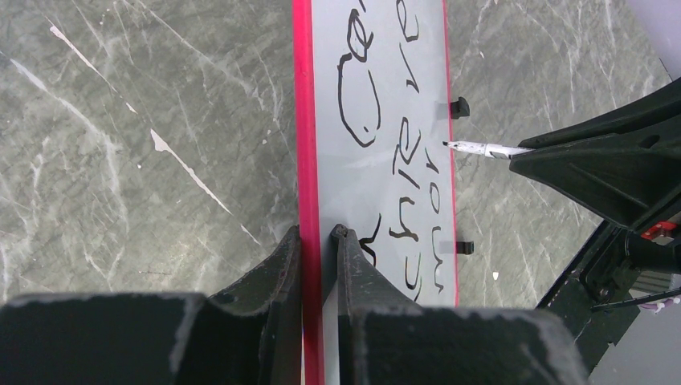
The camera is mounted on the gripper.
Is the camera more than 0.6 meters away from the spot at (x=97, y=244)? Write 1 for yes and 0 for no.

0

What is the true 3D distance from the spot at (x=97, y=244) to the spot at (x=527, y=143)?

~0.348 meters

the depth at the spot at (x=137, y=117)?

0.301 meters.

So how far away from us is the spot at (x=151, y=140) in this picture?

It's about 0.304 meters away.

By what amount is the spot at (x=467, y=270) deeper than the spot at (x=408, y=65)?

The gap is 0.158 meters.

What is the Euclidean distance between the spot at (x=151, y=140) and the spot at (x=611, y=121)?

Best guess: 0.341 meters.

